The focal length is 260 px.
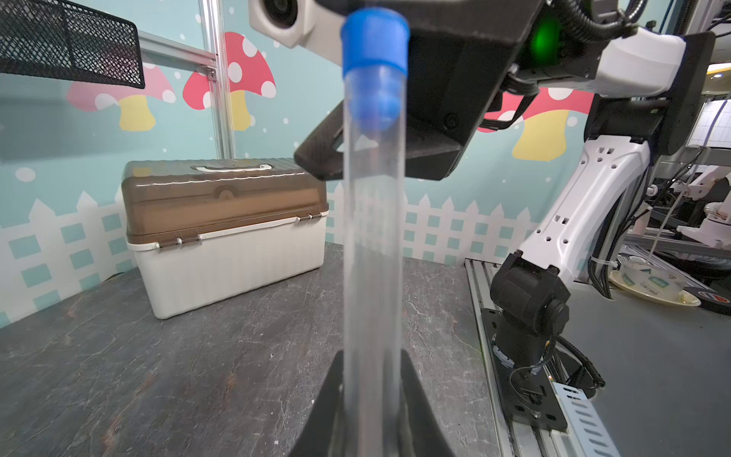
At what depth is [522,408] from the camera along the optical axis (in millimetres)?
318

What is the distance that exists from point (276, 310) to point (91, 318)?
28.5 cm

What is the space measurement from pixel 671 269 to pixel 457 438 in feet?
2.72

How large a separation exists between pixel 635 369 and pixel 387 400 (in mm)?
553

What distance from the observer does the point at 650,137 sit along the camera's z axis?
1.101ft

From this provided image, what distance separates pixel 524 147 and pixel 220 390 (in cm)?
70.4

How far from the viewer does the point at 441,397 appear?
1.089ft

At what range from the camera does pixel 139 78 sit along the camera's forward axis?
0.41 m

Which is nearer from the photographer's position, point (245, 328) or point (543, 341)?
point (543, 341)

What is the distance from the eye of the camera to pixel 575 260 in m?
0.34

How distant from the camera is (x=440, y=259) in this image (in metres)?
0.72

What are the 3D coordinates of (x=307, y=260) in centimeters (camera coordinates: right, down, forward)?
(-13.7, 7.9, 55.6)

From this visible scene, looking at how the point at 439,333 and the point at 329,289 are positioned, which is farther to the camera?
the point at 329,289

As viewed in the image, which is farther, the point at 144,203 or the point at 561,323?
the point at 144,203

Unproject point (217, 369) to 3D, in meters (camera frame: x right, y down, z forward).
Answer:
(-0.205, 0.186, 0.344)

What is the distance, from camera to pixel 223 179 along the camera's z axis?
418mm

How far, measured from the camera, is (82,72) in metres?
0.35
